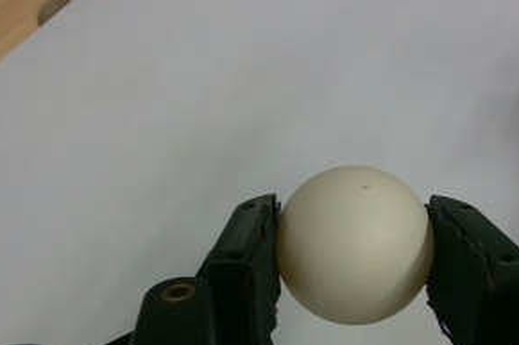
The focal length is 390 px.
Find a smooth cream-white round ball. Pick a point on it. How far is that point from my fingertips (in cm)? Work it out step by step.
Where the fingertips would meet: at (349, 240), depth ≈ 11.4 cm
Smooth cream-white round ball: at (355, 233), depth ≈ 8.0 cm
Ahead = object depth - fingertip depth = 8.0 - 11.4 = -3.4 cm
Right of the fingertips ≈ -0.2 cm
Down from the fingertips ≈ -0.4 cm
Distance = √(ahead² + right² + down²) = √((-3.4)² + (-0.2)² + (-0.4)²) = 3.4 cm
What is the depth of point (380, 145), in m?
0.261
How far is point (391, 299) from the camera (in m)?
0.085
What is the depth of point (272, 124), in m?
0.259
